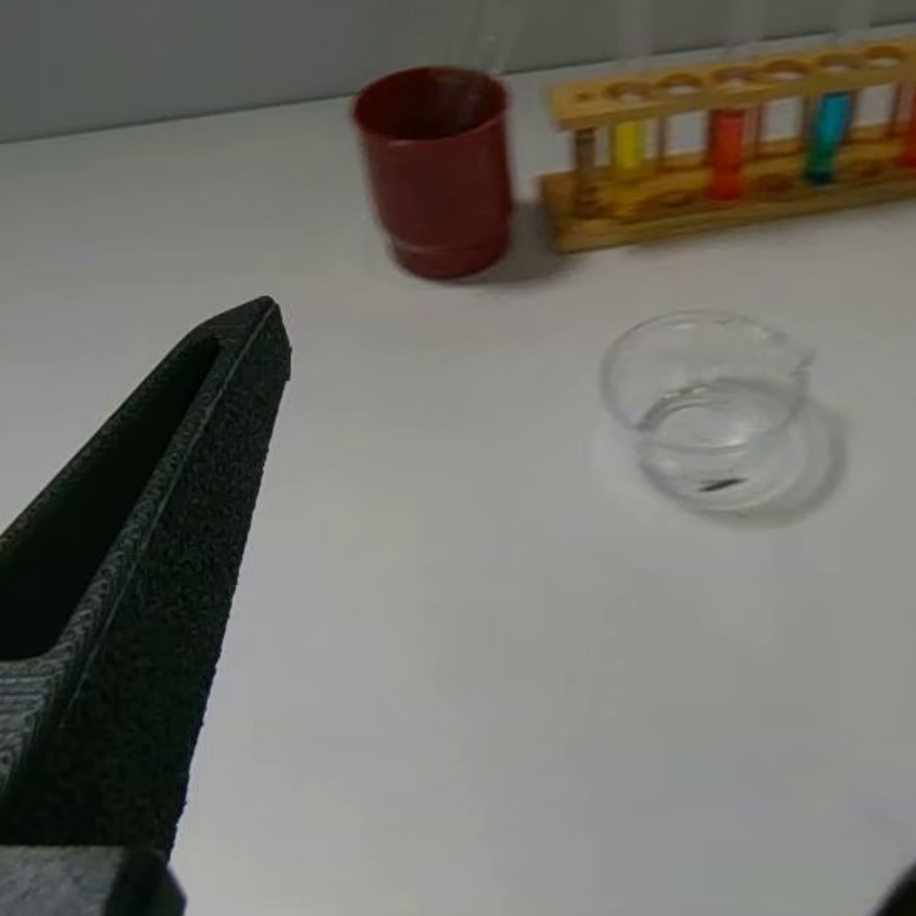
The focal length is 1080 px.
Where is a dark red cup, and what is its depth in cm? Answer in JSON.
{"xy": [432, 109], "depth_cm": 57.8}
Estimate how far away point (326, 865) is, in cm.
35.5
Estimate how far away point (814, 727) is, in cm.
38.5
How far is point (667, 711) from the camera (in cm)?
39.3
